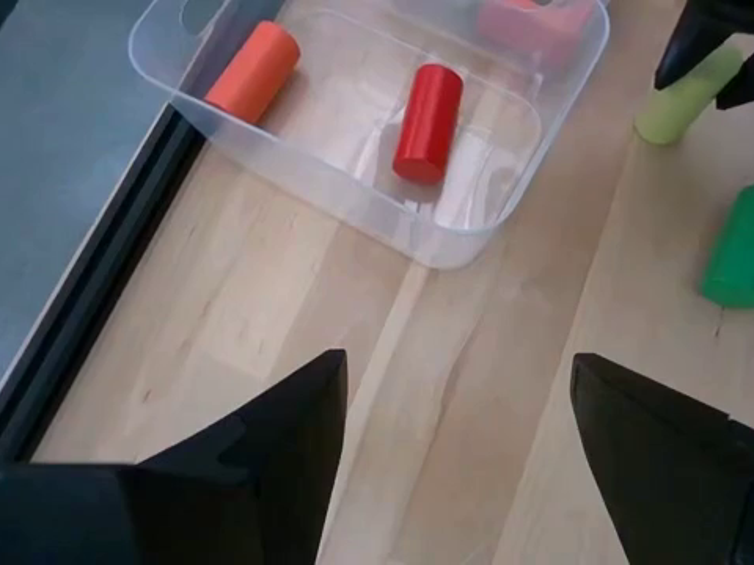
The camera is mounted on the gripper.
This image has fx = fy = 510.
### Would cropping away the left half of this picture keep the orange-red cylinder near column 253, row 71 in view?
No

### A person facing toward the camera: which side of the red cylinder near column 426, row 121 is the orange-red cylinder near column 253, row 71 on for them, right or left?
Right

